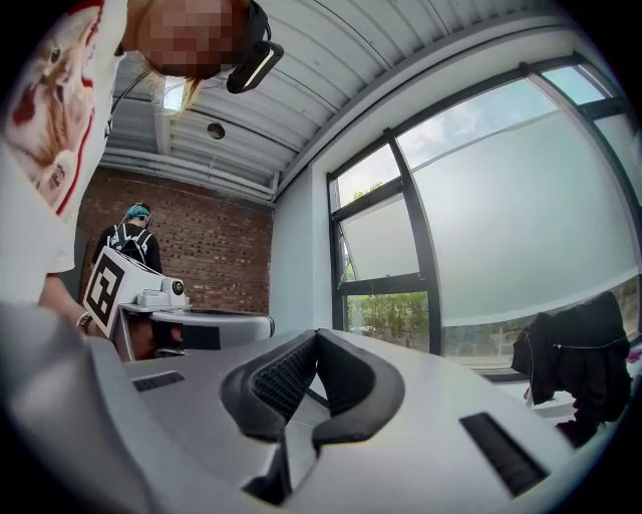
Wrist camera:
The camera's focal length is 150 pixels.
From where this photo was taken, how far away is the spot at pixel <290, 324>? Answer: About 157 cm
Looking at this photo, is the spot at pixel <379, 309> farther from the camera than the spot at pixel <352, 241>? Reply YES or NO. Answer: NO
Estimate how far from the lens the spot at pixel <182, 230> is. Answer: About 156 cm
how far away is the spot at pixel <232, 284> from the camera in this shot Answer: About 186 cm
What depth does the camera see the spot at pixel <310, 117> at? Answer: About 147 cm
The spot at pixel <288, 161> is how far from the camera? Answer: About 209 cm
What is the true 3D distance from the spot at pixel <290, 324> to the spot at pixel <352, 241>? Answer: About 115 cm
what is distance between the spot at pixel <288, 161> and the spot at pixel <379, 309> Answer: About 230 cm
